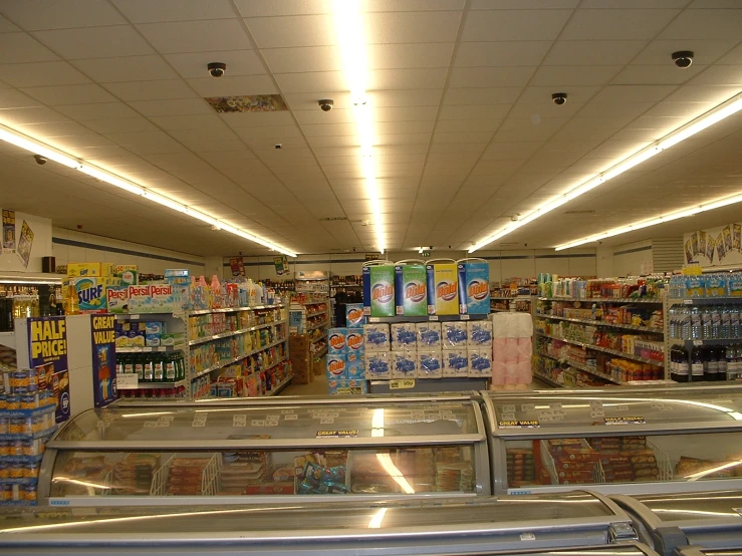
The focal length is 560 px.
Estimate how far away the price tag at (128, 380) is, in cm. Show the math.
Edges: (116, 381), (138, 381)
True size ≈ 24.6 cm
Apparent size = 138 − 116 = 22 px
Distance = focal length × true size ÷ apparent size = 560 × 24.6 ÷ 22 = 626.2 cm
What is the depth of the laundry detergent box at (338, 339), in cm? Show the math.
Edges: (337, 327), (337, 354)
True size ≈ 24.8 cm
Apparent size = 354 − 327 = 27 px
Distance = focal length × true size ÷ apparent size = 560 × 24.8 ÷ 27 = 514.4 cm
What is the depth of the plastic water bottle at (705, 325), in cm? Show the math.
Edges: (706, 308), (707, 339)
True size ≈ 35.0 cm
Apparent size = √((707 − 706)² + (339 − 308)²) = 31 px
Distance = focal length × true size ÷ apparent size = 560 × 35.0 ÷ 31 = 632.3 cm
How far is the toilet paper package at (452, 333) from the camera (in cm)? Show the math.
Edges: (454, 321), (454, 349)
True size ≈ 22.2 cm
Apparent size = 349 − 321 = 28 px
Distance = focal length × true size ÷ apparent size = 560 × 22.2 ÷ 28 = 444.0 cm
